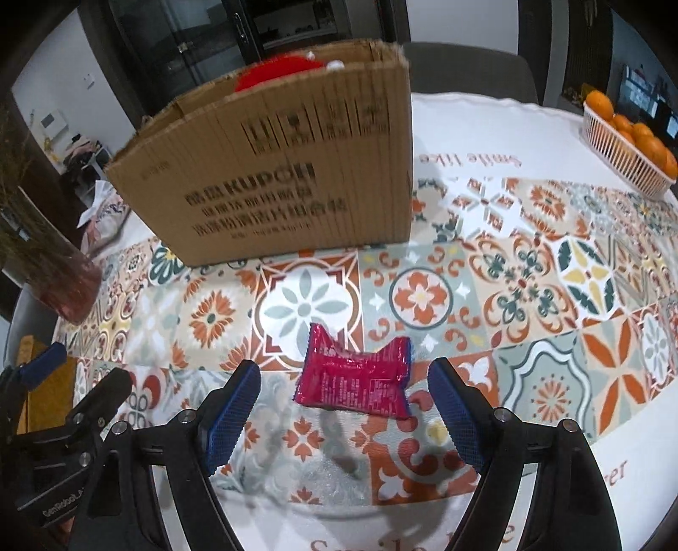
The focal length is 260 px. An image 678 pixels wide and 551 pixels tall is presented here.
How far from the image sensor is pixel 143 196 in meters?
0.15

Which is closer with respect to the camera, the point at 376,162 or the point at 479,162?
the point at 376,162

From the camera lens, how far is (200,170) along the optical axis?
0.472ft

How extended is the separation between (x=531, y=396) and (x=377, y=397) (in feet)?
0.38

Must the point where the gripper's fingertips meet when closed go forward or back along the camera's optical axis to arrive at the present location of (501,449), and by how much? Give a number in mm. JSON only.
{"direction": "back", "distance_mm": 72}

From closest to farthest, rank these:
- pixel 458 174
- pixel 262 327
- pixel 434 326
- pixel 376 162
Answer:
1. pixel 376 162
2. pixel 434 326
3. pixel 262 327
4. pixel 458 174

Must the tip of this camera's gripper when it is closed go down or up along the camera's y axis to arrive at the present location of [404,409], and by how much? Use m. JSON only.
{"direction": "down", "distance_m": 0.038}

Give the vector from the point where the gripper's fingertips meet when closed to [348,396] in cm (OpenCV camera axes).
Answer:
(0.3, 2.7, 2.1)

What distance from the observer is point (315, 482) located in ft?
0.47

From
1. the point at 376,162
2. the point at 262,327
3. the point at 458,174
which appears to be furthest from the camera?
the point at 458,174

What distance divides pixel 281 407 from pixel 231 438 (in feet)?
0.32

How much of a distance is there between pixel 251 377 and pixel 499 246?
0.22 m

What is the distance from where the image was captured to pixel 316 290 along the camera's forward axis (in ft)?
0.71

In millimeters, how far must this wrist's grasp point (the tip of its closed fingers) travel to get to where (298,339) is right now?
77

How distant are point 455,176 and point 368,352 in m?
0.22

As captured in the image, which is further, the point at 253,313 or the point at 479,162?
the point at 479,162

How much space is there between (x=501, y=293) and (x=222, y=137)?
0.23m

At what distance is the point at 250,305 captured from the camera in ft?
0.72

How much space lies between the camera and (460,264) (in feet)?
0.67

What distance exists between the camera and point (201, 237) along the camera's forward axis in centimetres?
20.8

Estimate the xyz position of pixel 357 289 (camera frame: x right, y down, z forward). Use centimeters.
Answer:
(1.2, -0.2, 20.9)

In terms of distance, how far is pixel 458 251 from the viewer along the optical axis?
0.21 metres

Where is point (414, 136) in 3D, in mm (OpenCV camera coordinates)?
(101, -219, 311)

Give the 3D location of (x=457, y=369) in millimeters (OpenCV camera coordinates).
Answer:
(80, 54, 164)

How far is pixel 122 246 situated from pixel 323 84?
17.45 inches

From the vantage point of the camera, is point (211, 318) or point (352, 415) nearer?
point (352, 415)

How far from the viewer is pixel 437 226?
0.23 m
